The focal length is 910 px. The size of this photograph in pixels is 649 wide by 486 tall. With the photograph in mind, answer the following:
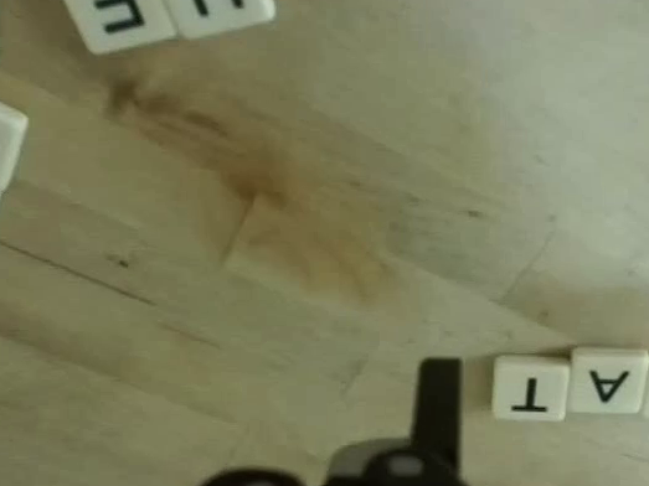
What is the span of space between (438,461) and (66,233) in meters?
0.12

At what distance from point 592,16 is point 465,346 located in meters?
0.09

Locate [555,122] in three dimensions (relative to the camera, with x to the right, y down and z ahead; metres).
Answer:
(0.047, -0.025, 0.183)

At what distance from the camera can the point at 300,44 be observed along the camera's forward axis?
0.18 metres

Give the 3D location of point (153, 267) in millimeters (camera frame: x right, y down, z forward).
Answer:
(-39, 6, 219)

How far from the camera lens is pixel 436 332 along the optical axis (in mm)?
218

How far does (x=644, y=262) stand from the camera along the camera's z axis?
19.8 cm

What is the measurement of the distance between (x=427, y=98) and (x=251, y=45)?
0.04 m

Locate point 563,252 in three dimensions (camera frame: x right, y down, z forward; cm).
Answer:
(5.4, 0.2, 20.0)

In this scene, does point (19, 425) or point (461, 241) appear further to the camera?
point (19, 425)

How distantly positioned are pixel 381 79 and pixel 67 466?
14.8 centimetres

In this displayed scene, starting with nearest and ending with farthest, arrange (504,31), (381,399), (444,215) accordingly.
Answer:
1. (504,31)
2. (444,215)
3. (381,399)

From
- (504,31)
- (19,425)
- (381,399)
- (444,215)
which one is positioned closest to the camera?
(504,31)

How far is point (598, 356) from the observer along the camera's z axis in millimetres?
211

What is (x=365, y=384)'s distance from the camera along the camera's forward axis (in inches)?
9.07

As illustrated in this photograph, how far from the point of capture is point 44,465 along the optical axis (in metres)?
0.26

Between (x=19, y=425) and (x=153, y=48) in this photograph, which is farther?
(x=19, y=425)

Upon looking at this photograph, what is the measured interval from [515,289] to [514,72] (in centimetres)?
5.3

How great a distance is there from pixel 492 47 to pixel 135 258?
95mm

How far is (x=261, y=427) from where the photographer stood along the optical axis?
0.24 metres

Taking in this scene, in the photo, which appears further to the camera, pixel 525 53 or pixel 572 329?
pixel 572 329

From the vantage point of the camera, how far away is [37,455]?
10.27 inches

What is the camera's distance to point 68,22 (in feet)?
0.62
